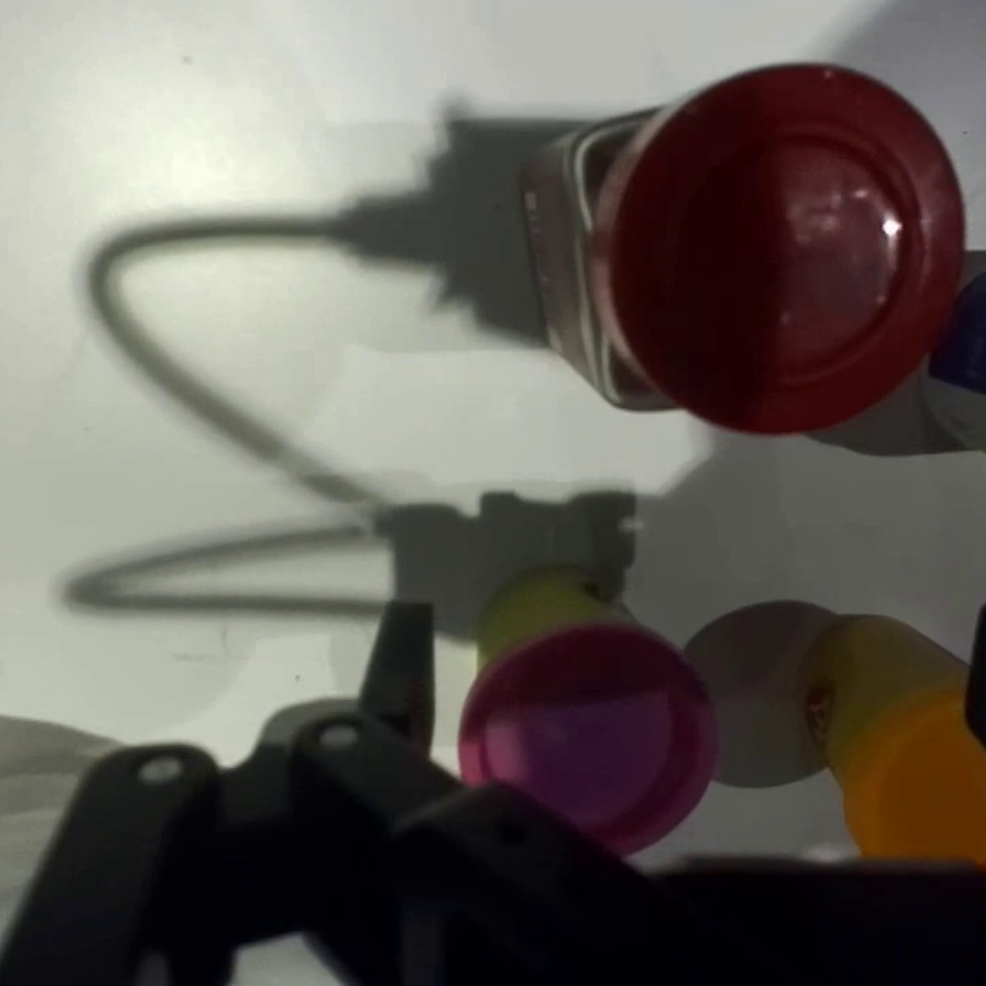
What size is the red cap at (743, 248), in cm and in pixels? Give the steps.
Physical size: about 4.4 cm
Edge pixels: (593, 248), (963, 248)
Size in the image = 963 - 593 = 370 px
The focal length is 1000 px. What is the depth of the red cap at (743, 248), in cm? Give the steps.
Distance from the camera = focal length * physical size / size in the image = 1000 * 4.4 / 370 = 11.9 cm
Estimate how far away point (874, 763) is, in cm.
20.4
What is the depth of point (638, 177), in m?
0.116
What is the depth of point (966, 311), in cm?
21.6
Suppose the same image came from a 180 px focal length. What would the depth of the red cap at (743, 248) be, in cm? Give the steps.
Distance from the camera = focal length * physical size / size in the image = 180 * 4.4 / 370 = 2.1 cm
